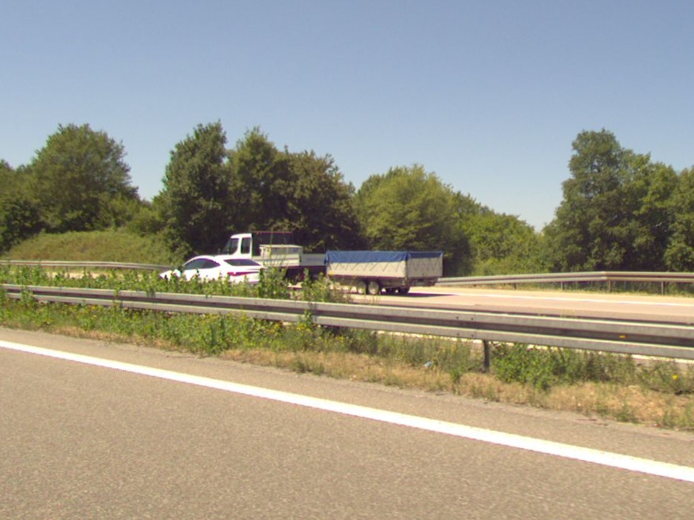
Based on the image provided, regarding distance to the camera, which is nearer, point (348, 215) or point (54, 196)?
point (348, 215)

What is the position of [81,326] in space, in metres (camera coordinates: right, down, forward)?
(-4.85, 1.18, 15.08)

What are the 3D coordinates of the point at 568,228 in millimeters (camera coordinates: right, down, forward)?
(17923, -2492, 62216)

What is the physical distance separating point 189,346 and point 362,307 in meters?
2.58

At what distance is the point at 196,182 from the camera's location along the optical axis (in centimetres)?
6509

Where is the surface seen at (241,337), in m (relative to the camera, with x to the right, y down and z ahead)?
(-1.53, 1.11, 11.92)

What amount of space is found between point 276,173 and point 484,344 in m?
63.3

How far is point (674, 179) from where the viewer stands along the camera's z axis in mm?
64988

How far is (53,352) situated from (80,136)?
7049 centimetres

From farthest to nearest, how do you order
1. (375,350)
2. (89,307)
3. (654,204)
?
(654,204) > (89,307) > (375,350)

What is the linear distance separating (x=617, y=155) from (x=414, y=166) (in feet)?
58.0

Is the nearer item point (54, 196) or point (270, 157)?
point (270, 157)

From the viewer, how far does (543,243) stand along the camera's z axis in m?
68.4

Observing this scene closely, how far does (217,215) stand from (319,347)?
57.3 m

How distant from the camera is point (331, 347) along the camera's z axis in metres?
10.8

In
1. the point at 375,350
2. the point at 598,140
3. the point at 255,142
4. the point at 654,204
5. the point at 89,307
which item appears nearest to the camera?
the point at 375,350

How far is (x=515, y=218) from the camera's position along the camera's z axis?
236 ft

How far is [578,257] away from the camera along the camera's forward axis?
2417 inches

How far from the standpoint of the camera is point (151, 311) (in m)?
14.6

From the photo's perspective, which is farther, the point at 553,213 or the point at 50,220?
the point at 50,220

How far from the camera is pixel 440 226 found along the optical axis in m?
74.2

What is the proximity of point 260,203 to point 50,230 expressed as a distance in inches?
940

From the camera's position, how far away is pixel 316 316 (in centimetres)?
1114
